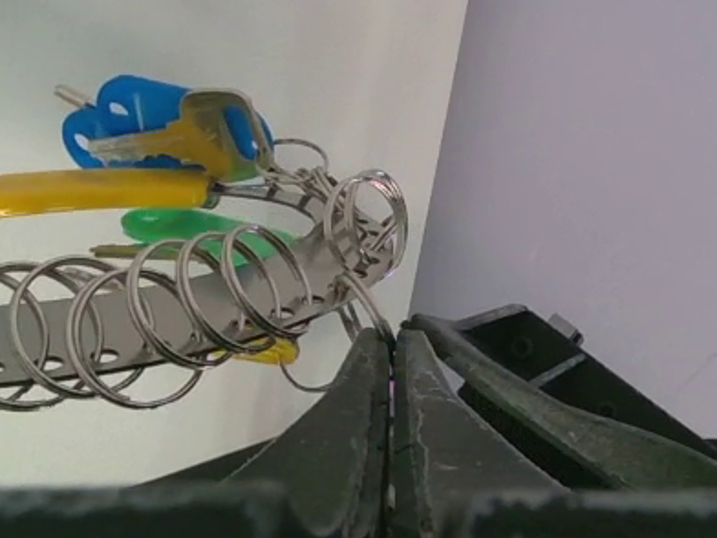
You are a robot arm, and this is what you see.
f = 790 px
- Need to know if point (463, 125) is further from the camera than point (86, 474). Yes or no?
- yes
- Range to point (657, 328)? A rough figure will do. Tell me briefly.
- Depth: 75 cm.
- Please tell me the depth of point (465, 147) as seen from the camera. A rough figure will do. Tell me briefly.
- Estimated at 83 cm.
